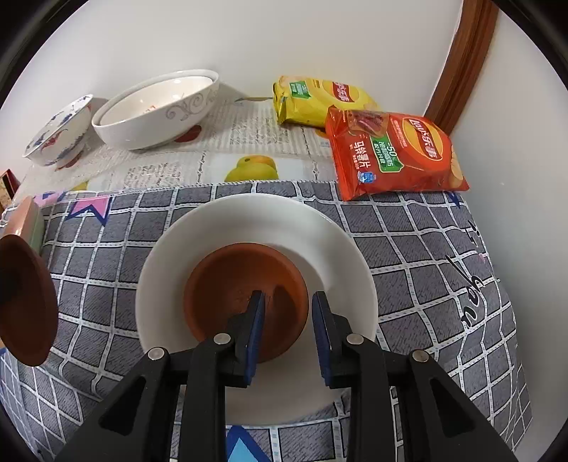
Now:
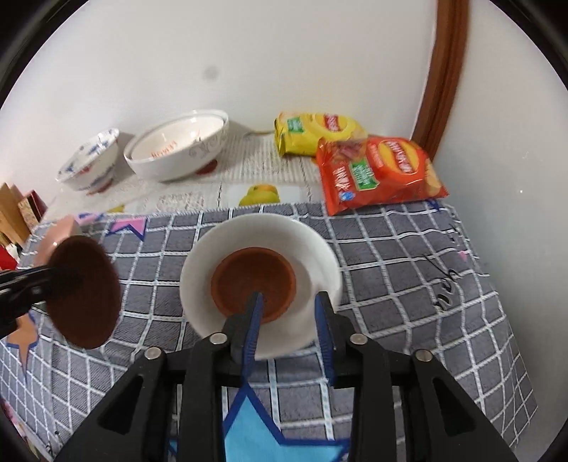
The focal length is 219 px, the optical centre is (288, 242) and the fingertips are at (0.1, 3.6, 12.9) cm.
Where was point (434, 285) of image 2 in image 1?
[461, 295]
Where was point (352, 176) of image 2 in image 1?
[374, 153]
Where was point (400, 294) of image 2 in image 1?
[426, 307]
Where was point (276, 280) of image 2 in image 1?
[272, 288]
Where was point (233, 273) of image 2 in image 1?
[214, 277]
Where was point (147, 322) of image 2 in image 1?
[109, 337]
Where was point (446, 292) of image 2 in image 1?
[472, 304]
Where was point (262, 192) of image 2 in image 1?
[256, 165]
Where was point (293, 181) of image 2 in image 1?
[295, 154]
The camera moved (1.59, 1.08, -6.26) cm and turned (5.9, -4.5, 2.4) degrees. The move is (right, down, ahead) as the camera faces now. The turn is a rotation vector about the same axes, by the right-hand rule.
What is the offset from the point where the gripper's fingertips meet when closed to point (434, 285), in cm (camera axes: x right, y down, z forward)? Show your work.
Same point in image 1: (461, 295)
Lens distortion: too large to triangulate
Depth ≈ 19.7 cm
Right of the camera ≈ 15.9 cm
Down from the camera ≈ 4.7 cm
From the fingertips = (right, down, depth) − fingertips = (15.9, 4.7, 19.7) − (0.1, 3.6, 12.9) = (15.8, 1.1, 6.8) cm
If I closed now, would that point be between the fingertips? no
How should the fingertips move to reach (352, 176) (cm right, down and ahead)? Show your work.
Same point in image 1: (374, 153)
Lens distortion: too large to triangulate
Depth ≈ 25.2 cm
Right of the camera ≈ 7.8 cm
Down from the camera ≈ -8.1 cm
From the fingertips = (right, down, depth) − fingertips = (7.8, -8.1, 25.2) − (0.1, 3.6, 12.9) = (7.7, -11.7, 12.3) cm
If I closed now, would that point be between the fingertips? no
